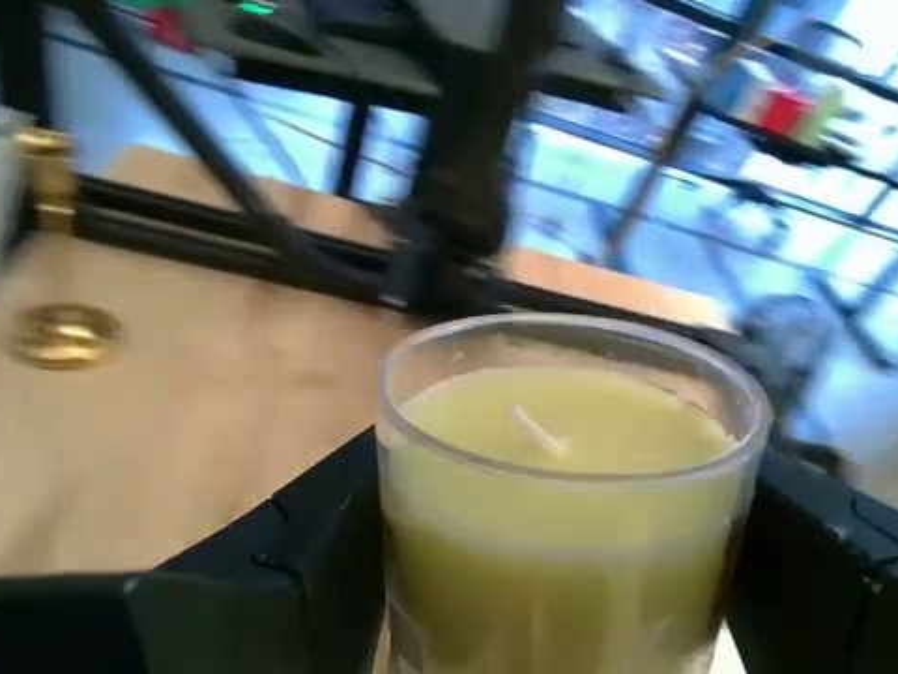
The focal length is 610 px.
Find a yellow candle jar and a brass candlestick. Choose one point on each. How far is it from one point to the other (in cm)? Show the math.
Yellow candle jar: at (571, 427), depth ≈ 9.5 cm
Brass candlestick: at (64, 336), depth ≈ 44.1 cm
Offset in the image plane ≈ 32.8 cm
Depth offset = 44.1 - 9.5 = 34.6 cm
Distance = sqrt(offset in the image plane^2 + depth offset^2) = sqrt(32.8^2 + 34.6^2) = 47.7 cm
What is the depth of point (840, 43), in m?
3.40
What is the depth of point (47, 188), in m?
0.37
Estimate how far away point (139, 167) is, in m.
0.61
